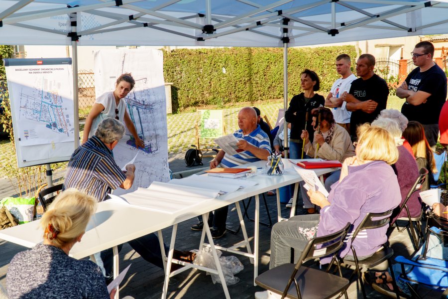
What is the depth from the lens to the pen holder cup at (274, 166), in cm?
414.5
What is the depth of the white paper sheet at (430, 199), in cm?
344.7
